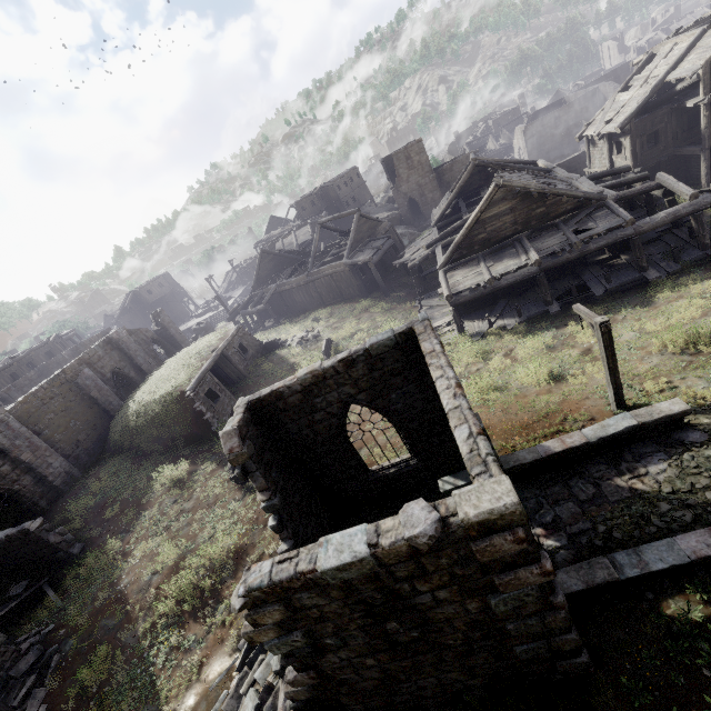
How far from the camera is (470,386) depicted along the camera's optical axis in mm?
15023

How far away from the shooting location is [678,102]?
2192 centimetres

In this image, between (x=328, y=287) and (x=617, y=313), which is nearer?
(x=617, y=313)

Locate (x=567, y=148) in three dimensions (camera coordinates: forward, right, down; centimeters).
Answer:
(4891, 2911, -2850)

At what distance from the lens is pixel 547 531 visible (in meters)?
8.74

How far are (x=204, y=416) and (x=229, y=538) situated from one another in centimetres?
738

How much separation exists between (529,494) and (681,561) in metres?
3.37

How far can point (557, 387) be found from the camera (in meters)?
13.5

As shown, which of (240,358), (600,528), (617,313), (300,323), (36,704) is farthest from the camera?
(300,323)

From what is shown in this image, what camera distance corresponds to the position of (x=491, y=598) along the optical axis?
502 cm

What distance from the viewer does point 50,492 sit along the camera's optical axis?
18188 millimetres

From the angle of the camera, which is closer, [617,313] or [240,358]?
[617,313]

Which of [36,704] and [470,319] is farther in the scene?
[470,319]

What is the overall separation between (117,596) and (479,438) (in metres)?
14.1

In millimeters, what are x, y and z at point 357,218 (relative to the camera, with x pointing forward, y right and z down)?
(31172, 146, -12030)

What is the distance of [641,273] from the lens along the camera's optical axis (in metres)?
17.0

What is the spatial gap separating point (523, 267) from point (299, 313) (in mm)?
22107

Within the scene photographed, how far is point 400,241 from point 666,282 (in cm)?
2455

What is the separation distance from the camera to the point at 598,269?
18766 millimetres

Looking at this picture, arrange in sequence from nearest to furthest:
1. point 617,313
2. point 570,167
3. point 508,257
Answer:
1. point 617,313
2. point 508,257
3. point 570,167

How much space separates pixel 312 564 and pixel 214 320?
51.5 meters

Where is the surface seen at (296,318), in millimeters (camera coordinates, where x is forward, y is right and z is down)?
(34750, -5810, -3638)

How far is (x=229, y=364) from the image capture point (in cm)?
2311
